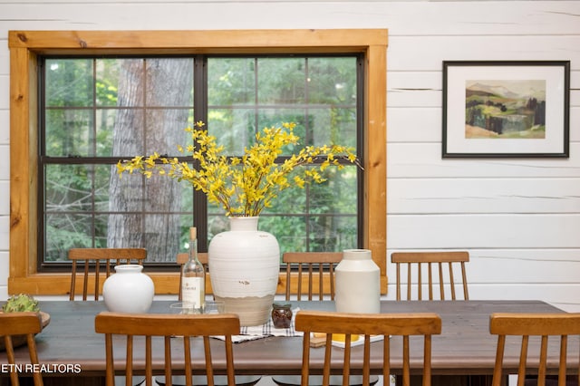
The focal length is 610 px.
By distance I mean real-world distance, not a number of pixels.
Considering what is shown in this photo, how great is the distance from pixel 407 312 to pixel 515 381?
1393 mm

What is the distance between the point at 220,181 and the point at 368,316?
2.77 ft

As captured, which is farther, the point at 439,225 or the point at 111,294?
the point at 439,225

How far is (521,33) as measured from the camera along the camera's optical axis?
3.27 meters

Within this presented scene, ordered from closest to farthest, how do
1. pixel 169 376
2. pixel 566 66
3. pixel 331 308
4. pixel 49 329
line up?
pixel 169 376
pixel 49 329
pixel 331 308
pixel 566 66

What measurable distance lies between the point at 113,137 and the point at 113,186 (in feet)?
0.90

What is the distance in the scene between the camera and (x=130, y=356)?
1.35m

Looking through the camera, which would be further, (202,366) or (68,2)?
(68,2)

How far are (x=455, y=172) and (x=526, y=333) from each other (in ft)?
6.78

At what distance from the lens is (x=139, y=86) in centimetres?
340

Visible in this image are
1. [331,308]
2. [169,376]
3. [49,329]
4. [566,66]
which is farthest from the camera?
[566,66]

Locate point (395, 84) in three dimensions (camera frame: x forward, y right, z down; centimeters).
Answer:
(328, 57, -59)

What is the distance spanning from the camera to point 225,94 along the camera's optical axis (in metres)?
3.41

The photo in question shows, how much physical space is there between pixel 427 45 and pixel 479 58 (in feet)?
0.96

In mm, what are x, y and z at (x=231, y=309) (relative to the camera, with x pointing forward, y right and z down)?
(1959, -189, 377)

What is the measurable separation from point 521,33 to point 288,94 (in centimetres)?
130

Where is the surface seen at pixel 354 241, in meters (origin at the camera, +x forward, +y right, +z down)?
(3.43, 0.37, 0.27)

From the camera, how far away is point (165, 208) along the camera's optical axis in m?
3.41

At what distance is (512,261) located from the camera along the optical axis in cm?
329

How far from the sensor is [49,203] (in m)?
3.41

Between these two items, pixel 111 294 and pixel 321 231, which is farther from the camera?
pixel 321 231

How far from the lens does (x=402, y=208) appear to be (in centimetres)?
328

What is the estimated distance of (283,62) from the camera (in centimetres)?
341
